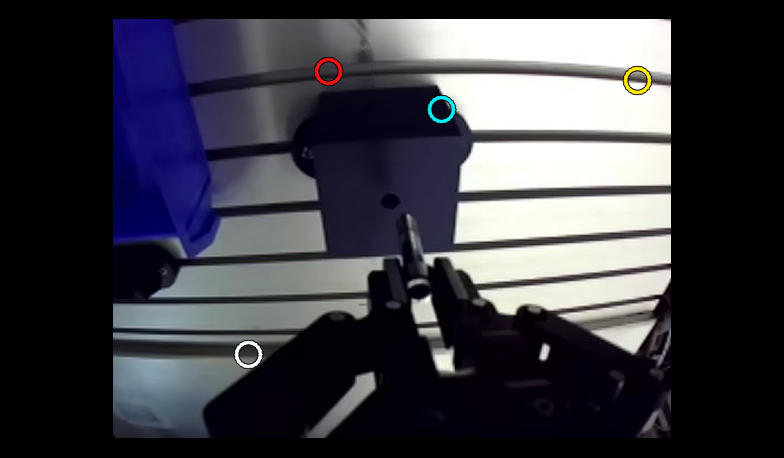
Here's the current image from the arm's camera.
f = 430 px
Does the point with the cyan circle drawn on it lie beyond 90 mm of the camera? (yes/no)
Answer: Yes
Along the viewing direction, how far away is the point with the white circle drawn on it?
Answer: Judging by eye, the point with the white circle drawn on it is 413 mm from the camera.
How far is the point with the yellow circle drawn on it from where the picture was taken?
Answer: The z-distance from the camera to the point with the yellow circle drawn on it is 261 mm.
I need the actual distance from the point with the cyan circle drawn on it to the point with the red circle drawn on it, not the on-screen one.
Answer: From the point with the cyan circle drawn on it to the point with the red circle drawn on it it is 77 mm.
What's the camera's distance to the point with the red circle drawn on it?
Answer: The estimated depth of the point with the red circle drawn on it from the camera is 252 mm.
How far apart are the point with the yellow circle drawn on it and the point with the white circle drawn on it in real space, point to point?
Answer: The point with the yellow circle drawn on it and the point with the white circle drawn on it sit about 433 mm from each other.
